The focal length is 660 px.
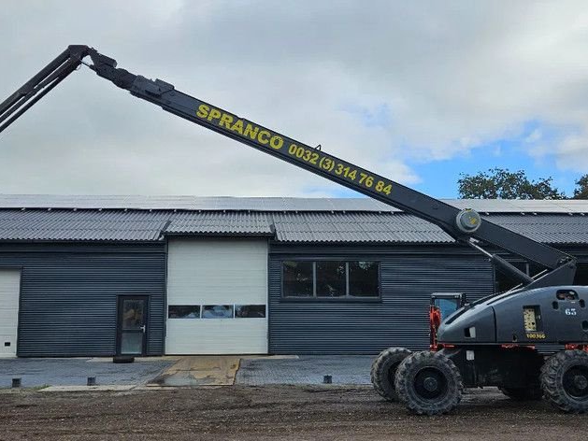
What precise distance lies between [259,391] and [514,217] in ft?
48.6

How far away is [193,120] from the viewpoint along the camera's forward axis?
435 inches

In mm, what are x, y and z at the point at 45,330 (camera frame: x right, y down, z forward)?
(-7621, 3366, 20191)

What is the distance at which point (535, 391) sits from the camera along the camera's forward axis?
455 inches

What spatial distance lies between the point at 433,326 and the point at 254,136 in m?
4.91

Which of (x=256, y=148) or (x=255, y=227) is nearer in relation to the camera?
(x=256, y=148)

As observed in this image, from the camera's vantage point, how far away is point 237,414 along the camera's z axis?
10445 millimetres

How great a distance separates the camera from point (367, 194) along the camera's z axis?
1146 centimetres

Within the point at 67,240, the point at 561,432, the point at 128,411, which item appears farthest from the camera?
the point at 67,240

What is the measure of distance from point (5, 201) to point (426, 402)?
1938 centimetres

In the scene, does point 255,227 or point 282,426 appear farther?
point 255,227

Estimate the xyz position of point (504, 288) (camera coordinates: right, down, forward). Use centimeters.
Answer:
(675, 218, 2147)

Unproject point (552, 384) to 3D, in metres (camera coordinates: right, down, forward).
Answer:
(3.91, 2.48, 10.11)

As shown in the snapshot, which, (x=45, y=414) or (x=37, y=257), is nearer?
(x=45, y=414)

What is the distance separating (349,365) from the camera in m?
17.6

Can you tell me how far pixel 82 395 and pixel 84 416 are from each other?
2.33m

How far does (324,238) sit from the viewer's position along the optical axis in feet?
68.8

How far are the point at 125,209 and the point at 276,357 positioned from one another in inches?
317

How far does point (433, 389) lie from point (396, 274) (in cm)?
1101

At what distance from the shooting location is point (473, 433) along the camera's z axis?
8973 millimetres

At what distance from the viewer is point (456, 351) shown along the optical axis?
10791 millimetres

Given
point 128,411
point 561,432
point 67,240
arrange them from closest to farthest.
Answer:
point 561,432, point 128,411, point 67,240

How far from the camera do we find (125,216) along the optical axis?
2316cm
